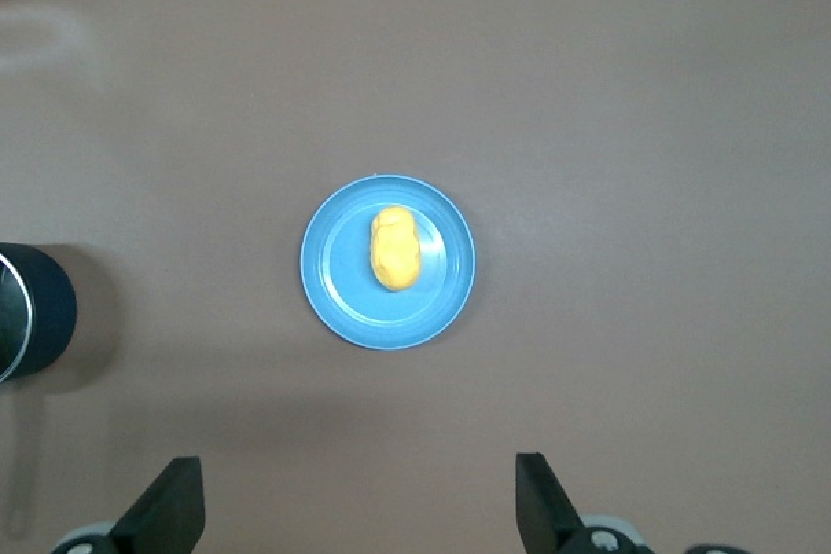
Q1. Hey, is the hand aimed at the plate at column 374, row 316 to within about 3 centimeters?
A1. no

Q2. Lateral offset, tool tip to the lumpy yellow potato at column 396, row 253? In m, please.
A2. 0.016 meters right.

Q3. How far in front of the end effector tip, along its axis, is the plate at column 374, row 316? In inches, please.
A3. Around 17.6 inches to go.

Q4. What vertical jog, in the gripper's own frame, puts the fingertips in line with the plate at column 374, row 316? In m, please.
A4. Move the gripper 0.046 meters down.

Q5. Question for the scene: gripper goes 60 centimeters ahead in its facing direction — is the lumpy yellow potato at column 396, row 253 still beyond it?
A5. no

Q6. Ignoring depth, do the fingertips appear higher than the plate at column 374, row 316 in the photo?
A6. No.

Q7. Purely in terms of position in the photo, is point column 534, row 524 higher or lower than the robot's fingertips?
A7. Point column 534, row 524 is lower in the photo.

